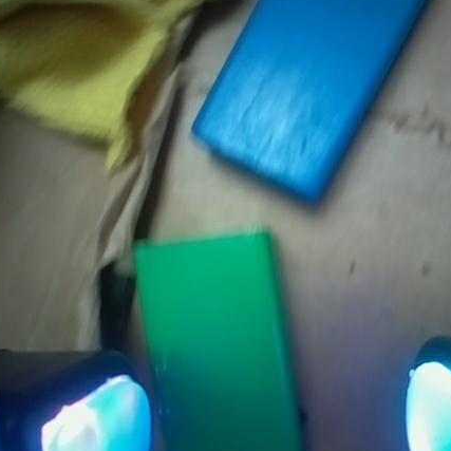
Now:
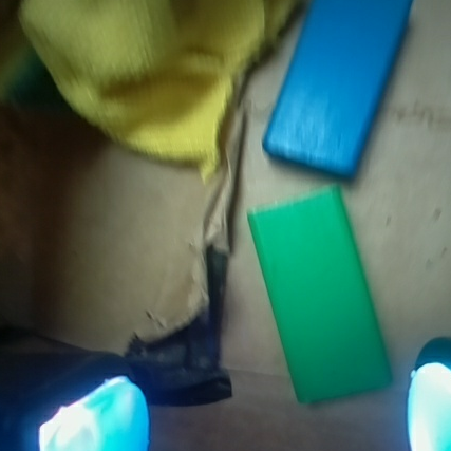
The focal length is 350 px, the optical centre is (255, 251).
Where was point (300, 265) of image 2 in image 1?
[220, 319]
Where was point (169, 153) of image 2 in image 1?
[66, 123]
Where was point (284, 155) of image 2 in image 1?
[221, 154]
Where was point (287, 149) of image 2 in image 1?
[226, 146]
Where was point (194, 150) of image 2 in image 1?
[96, 124]
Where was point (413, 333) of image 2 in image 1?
[364, 423]
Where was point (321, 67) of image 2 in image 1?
[296, 30]
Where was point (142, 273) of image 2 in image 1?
[22, 280]
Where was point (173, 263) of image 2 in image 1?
[62, 275]
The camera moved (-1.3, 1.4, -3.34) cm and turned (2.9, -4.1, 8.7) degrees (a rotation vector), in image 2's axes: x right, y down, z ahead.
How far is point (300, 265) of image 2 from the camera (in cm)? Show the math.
In image 1: (220, 319)
Lens distortion: small
Without the rotation = (220, 319) rotated by (-2.9, 4.1, -8.7) degrees = (257, 340)
Parallax in y = 340 − 265 = 75 px
Pixels from centre = 340 − 251 = 89 px
Depth = (focal length × move down − pixels from centre × move ahead) / parallax = (350 × 1.4 − 89 × (-3.34)) / 75 = (490 − (-297.26)) / 75 = 787.26 / 75 = 10.5 cm
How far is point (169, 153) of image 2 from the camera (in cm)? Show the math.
In image 1: (66, 123)
Lens distortion: too large to triangulate
Estimated depth ≈ 11.7 cm
